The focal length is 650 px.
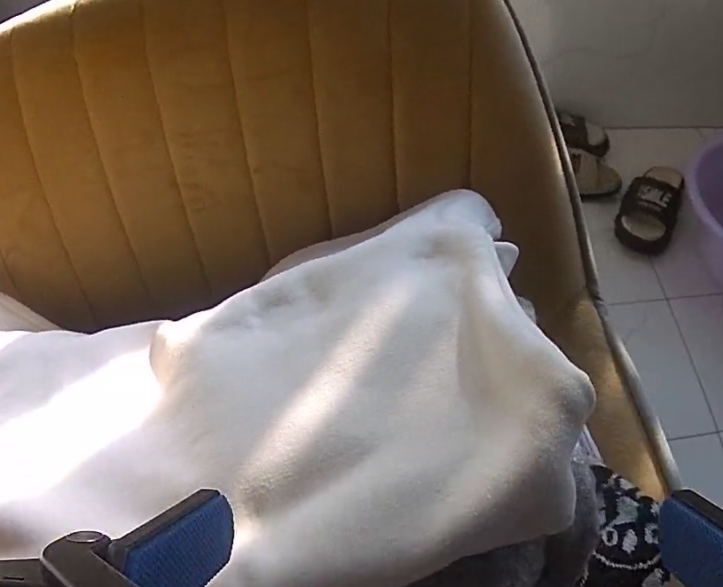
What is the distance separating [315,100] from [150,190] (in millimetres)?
122

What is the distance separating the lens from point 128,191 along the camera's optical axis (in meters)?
0.418

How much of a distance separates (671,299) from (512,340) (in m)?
1.103

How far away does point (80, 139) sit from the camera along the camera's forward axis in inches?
15.77

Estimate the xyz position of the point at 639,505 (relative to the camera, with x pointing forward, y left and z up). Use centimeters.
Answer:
(25.6, -11.7, -9.0)

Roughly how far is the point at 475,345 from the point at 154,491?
13.0 centimetres

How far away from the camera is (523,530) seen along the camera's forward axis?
0.589ft

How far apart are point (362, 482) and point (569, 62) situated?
1.459 metres

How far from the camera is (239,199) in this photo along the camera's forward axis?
42.6 cm

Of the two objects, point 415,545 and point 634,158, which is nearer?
point 415,545

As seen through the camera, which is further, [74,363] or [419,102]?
[419,102]

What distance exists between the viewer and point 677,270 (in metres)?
1.224

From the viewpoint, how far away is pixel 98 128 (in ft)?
1.306

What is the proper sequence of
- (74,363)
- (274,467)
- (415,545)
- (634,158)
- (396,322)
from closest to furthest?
(415,545), (274,467), (396,322), (74,363), (634,158)

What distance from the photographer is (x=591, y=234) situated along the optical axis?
1.314 metres

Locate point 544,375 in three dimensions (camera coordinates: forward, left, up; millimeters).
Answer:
(199, -56, -25)

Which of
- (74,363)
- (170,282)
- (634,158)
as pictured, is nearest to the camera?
(74,363)

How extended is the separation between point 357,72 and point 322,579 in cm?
29.5

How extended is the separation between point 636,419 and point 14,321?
384mm

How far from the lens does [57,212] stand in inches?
16.50

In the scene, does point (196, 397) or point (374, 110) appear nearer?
point (196, 397)

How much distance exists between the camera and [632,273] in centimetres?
123.1

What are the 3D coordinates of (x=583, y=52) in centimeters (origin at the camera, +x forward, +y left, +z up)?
(142.2, -50.0, 57.0)
